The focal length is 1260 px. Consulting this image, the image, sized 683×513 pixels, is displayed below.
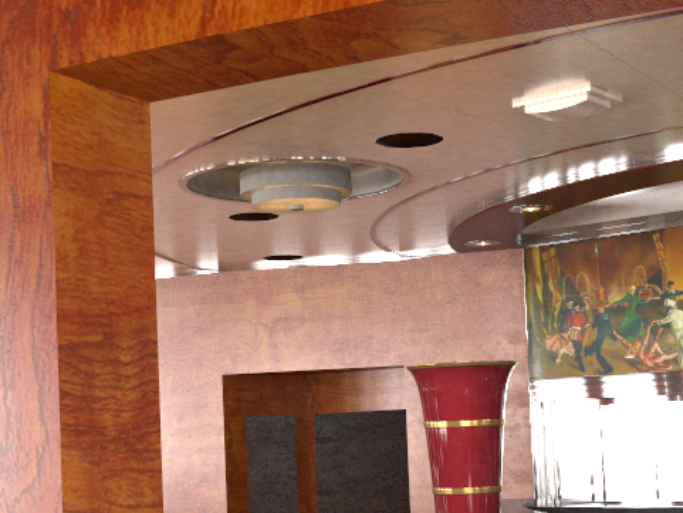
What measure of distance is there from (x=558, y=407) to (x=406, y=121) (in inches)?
226

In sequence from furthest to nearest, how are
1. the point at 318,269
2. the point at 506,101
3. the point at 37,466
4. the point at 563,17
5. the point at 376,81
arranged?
the point at 318,269, the point at 506,101, the point at 376,81, the point at 37,466, the point at 563,17

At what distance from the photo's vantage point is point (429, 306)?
13.0m

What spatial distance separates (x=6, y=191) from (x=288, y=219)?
28.0 ft

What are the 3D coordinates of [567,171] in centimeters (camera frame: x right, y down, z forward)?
(163, -61, 912)

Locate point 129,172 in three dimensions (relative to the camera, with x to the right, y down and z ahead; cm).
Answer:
(-39, -15, 238)

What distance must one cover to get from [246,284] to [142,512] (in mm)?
11343

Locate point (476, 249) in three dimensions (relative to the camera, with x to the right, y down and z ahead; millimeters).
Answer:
(1345, -69, 12545)

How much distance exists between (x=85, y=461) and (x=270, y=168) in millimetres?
6728

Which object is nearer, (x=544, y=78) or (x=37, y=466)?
(x=37, y=466)

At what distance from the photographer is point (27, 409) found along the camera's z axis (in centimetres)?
219

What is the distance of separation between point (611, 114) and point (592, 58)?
3.94ft

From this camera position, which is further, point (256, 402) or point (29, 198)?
point (256, 402)

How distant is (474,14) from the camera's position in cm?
200

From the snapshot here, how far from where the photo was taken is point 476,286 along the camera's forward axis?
41.7ft

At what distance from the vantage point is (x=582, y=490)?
12.2 m

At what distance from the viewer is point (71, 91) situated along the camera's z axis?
2272 millimetres

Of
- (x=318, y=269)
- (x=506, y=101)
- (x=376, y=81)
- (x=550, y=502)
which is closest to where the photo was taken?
(x=376, y=81)

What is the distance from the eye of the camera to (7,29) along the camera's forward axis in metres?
2.29

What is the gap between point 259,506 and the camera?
22.8 m

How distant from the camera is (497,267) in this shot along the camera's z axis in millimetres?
12652

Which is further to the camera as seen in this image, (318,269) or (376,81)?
(318,269)

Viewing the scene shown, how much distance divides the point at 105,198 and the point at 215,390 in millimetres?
11413
